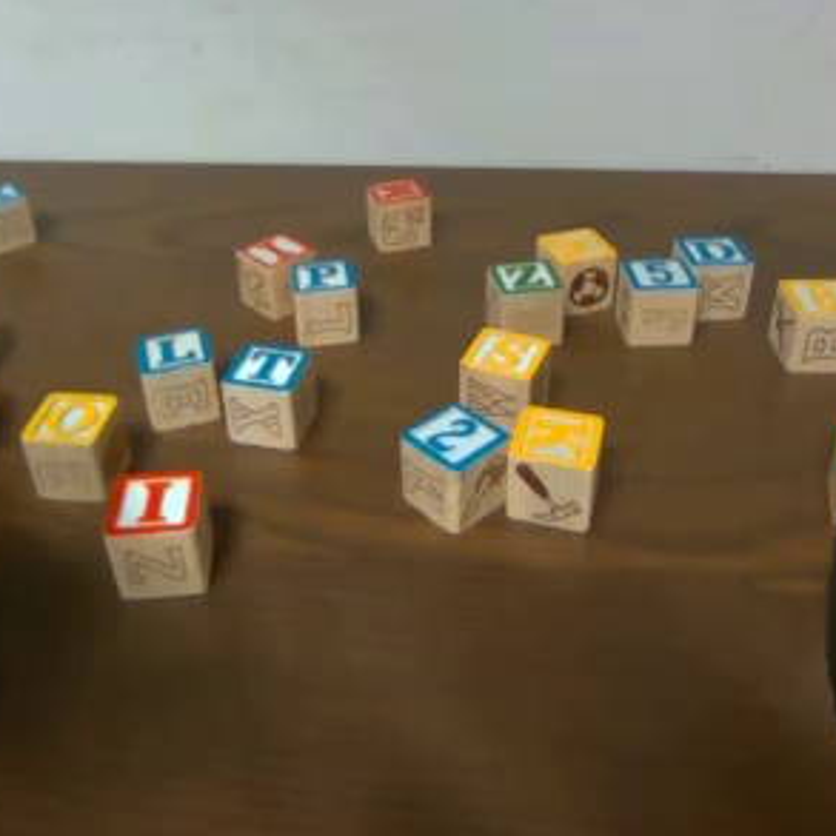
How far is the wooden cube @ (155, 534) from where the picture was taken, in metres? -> 0.299 m.
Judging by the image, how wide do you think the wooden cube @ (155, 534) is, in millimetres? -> 34 mm
